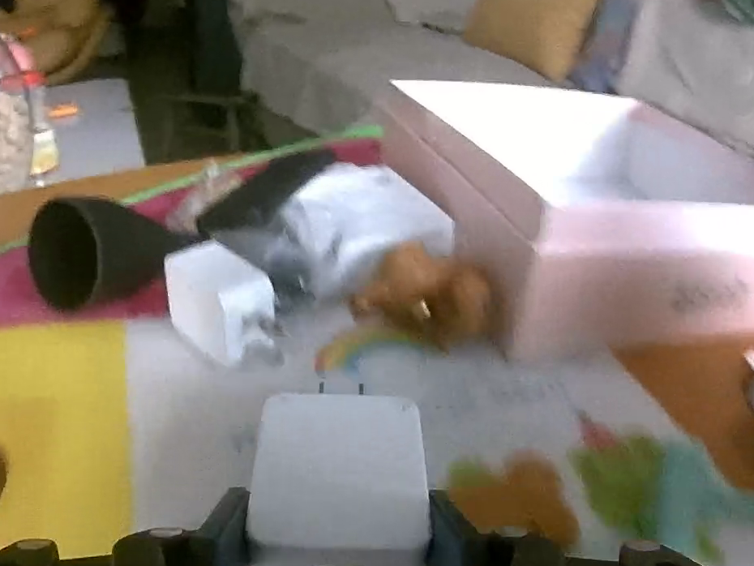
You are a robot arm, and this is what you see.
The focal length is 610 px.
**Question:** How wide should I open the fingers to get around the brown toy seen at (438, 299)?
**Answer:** roughly 3.3 centimetres

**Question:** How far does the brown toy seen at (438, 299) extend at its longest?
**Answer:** It's about 5.0 centimetres long.

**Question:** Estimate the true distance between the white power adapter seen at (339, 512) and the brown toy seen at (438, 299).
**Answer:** Around 13.1 centimetres.

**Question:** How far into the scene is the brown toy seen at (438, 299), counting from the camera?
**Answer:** The brown toy seen at (438, 299) sits about 23.9 centimetres away.

